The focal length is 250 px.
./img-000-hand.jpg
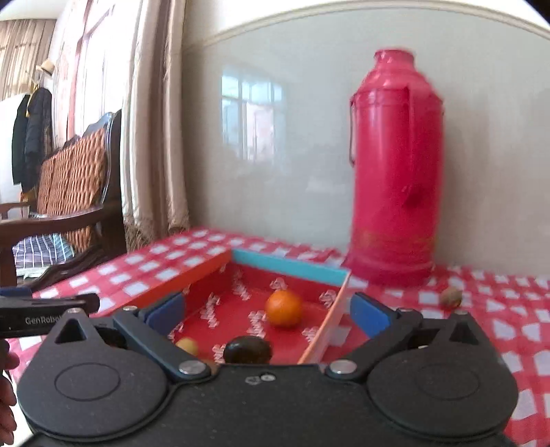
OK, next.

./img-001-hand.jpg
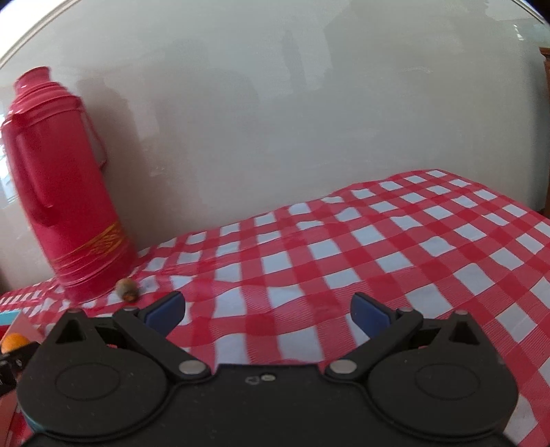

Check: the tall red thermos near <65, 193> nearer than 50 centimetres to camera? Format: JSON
{"result": true}
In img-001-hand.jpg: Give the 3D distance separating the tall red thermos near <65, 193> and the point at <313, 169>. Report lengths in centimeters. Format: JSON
{"result_cm": 38.3}
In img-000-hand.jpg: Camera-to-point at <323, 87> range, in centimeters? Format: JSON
{"result_cm": 46.1}
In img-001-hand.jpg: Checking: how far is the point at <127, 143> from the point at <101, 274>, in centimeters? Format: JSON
{"result_cm": 21.8}
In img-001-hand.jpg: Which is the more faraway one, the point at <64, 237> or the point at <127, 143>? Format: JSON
{"result": "point at <127, 143>"}
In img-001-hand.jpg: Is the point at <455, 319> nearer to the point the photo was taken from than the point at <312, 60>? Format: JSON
{"result": true}
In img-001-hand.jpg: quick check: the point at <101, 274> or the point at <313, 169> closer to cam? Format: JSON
{"result": "point at <101, 274>"}
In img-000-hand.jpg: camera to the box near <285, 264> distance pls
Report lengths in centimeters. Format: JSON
{"result_cm": 32.2}
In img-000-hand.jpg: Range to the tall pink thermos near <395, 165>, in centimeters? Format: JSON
{"result_cm": 29.6}
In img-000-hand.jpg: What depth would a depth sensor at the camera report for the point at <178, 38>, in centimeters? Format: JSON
{"result_cm": 53.4}
